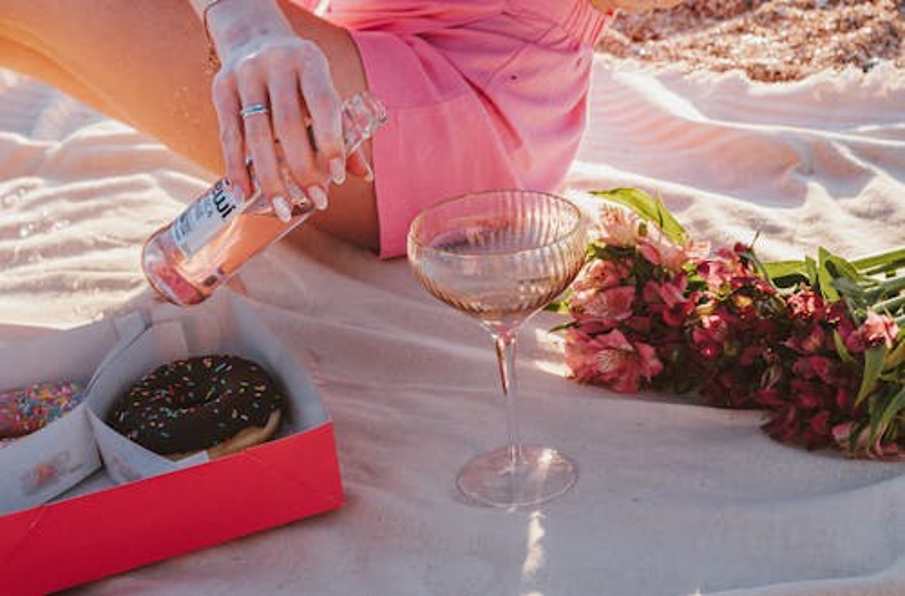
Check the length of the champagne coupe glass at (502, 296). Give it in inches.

6.8 inches, roughly.

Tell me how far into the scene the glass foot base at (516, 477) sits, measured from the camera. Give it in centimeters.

Close to 107.1 centimeters.

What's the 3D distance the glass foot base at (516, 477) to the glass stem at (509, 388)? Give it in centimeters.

It's about 6.0 centimeters.

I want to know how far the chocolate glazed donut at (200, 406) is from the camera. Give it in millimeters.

Maybe 1082 millimeters.

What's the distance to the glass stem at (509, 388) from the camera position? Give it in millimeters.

The glass stem at (509, 388) sits about 1041 millimeters away.

